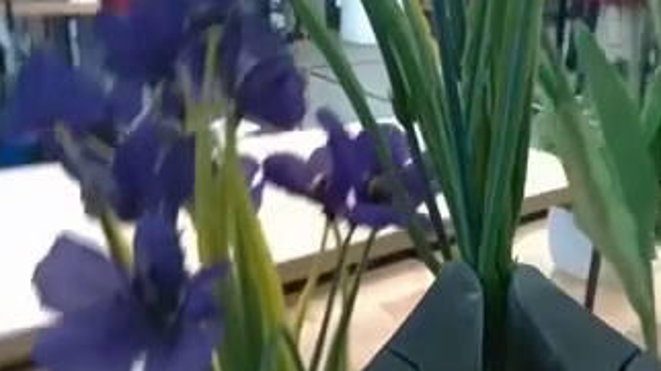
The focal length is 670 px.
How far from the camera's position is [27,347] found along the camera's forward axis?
0.275 metres

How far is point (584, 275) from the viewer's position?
592 mm

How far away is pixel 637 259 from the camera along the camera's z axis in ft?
0.773

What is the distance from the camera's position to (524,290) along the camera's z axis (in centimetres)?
9.1

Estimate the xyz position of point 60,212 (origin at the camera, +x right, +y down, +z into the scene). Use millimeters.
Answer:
(-142, 14, 379)

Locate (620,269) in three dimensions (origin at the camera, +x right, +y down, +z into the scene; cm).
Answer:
(10.9, 3.2, 23.7)

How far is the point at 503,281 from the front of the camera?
0.097 m

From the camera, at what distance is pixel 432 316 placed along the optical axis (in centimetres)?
8.3

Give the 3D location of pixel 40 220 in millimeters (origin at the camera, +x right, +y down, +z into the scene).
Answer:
(-148, 18, 370)

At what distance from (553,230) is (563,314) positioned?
22.31 inches

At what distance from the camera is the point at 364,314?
551 mm

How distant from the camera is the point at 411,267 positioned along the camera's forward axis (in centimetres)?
62.7

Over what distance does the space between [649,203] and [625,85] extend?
5.1 centimetres

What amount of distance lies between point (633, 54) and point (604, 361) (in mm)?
240

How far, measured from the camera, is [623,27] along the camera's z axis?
0.900 ft
